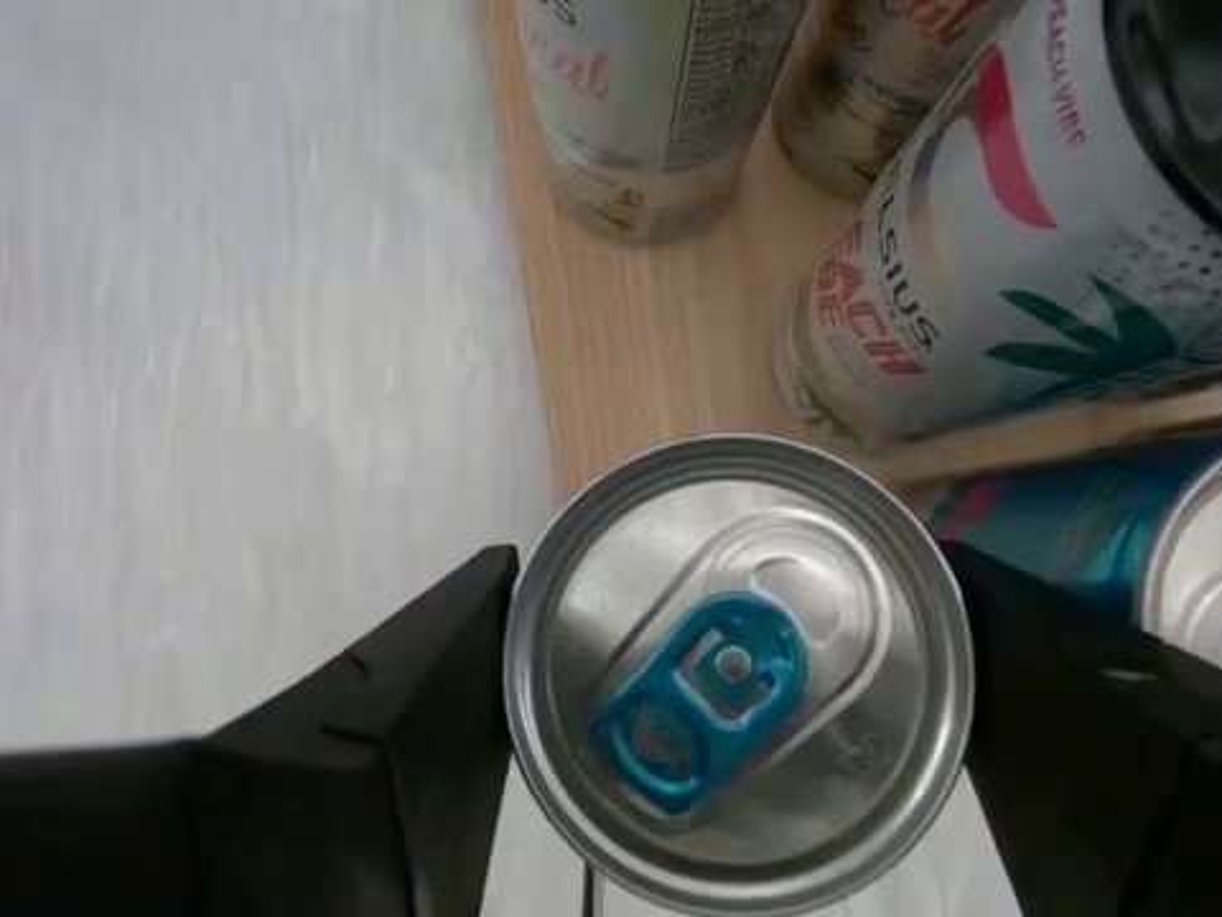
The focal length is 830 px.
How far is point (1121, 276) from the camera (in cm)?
9.4
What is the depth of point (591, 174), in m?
0.20
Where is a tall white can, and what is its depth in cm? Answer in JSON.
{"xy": [1103, 245], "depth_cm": 9.2}
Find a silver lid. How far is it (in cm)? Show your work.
Position in the image: (731, 518)
Edge pixels: (505, 675), (971, 675)
Size in pixels = 971 - 505 = 466 px
Actual size ≈ 5.0 cm
Depth = focal length * actual size / size in pixels = 830 * 5.0 / 466 = 8.9 cm
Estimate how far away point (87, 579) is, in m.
0.26
